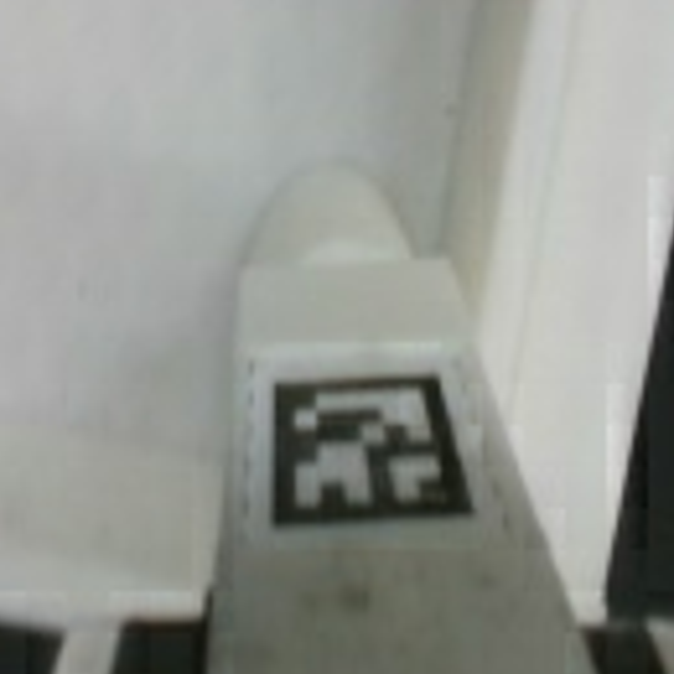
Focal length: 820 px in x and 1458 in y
Out of the spot at (671,531) and the spot at (54,536), which is closer in? Reply in plain English.
=> The nearer to the camera, of the spot at (671,531) and the spot at (54,536), is the spot at (54,536).
What's the depth to the spot at (624,313)? Reply in plain English.
=> The camera is separated from the spot at (624,313) by 0.129 metres.
Can you measure the spot at (178,194) to the spot at (137,515)? Reply in plain English.
=> The 3D distance between the spot at (178,194) and the spot at (137,515) comes to 0.032 metres.
Along the viewing direction, how far away is the spot at (178,194)? Reply in plain English.
=> The spot at (178,194) is at a depth of 0.144 metres.
